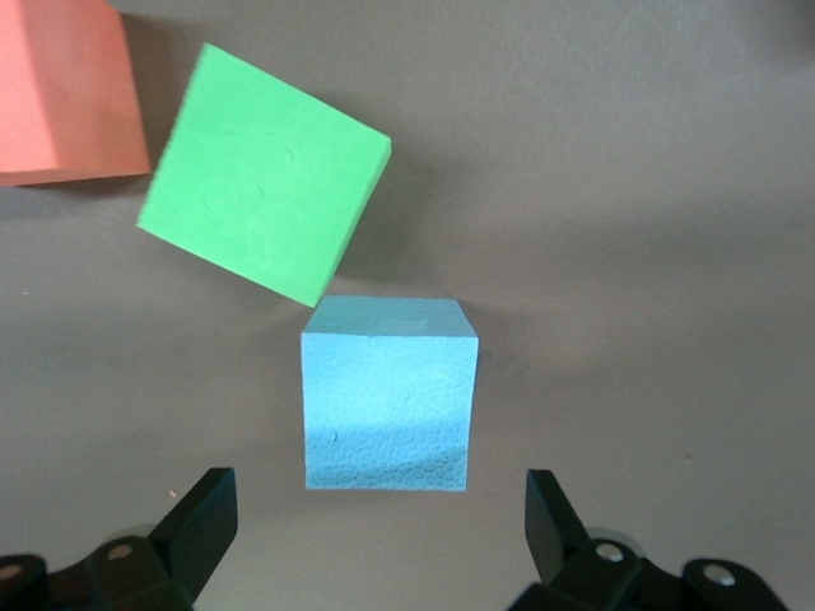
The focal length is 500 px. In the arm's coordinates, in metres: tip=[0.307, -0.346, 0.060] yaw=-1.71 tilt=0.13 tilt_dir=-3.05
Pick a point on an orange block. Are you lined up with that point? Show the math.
Orange block: at (69, 102)
Going straight down, the gripper lands at: (381, 477)
Error right in the picture: about -0.096 m
Error up in the picture: about 0.131 m
Picture right, in the arm's axes = (cos(yaw), sin(yaw)) = (cos(-1.71), sin(-1.71)) = (-0.139, -0.990)
Picture up, in the arm's axes = (-sin(yaw), cos(yaw)) = (0.990, -0.139)
Move = error right * picture right + error up * picture up = -0.096 * (-0.139, -0.990) + 0.131 * (0.990, -0.139) = (0.143, 0.077) m
Target = tip + move = (0.307, -0.346) + (0.143, 0.077) = (0.450, -0.269) m
Length of the move = sqrt(0.143^2 + 0.077^2) = 0.162 m
Lined up (within 0.02 m)? 0.162 >= 0.02, so no
